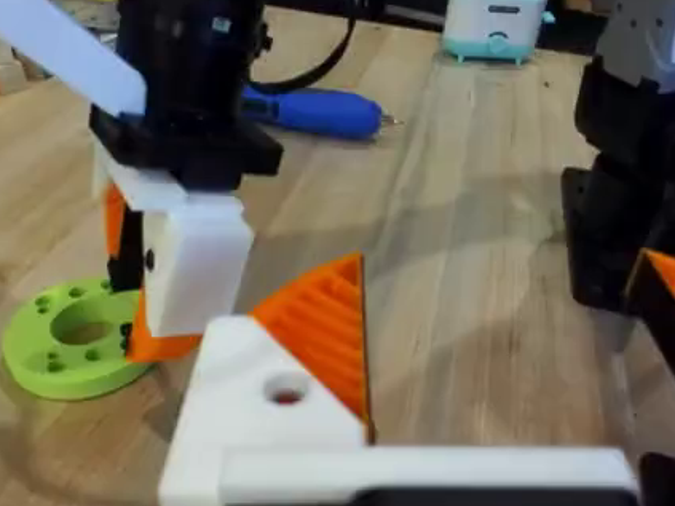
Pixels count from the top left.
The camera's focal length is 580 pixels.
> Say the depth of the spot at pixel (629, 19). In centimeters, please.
About 36.6 centimeters
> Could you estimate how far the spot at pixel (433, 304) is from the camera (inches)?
About 16.3 inches
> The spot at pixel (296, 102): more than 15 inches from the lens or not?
Yes
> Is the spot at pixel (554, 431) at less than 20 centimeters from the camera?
No
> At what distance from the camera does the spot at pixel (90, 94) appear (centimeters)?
About 22.0 centimeters
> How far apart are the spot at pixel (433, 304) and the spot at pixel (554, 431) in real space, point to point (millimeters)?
About 119 millimeters
